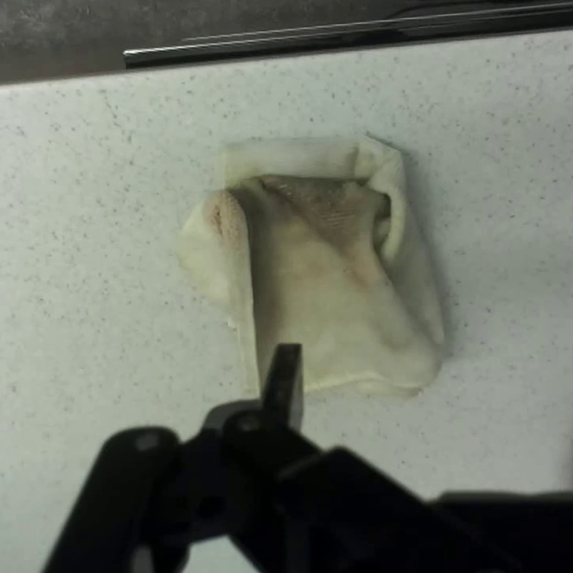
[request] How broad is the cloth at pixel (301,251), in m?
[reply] 0.144 m wide.
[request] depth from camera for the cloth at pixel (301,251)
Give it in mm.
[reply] It's 324 mm away.
